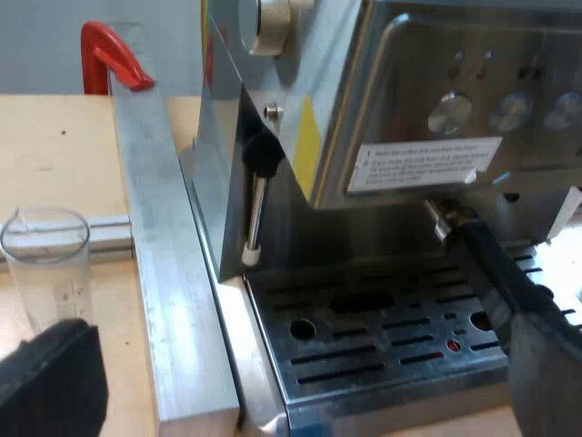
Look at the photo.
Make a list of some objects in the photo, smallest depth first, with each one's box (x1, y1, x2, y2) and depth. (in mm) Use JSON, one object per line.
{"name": "silver espresso machine", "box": [180, 0, 582, 435], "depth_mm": 239}
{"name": "metal bar", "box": [110, 23, 239, 437], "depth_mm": 356}
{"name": "clear plastic cup", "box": [0, 208, 93, 333], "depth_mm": 377}
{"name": "metal bar", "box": [0, 215, 133, 272], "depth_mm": 469}
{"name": "red clamp", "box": [81, 21, 156, 96], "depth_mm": 649}

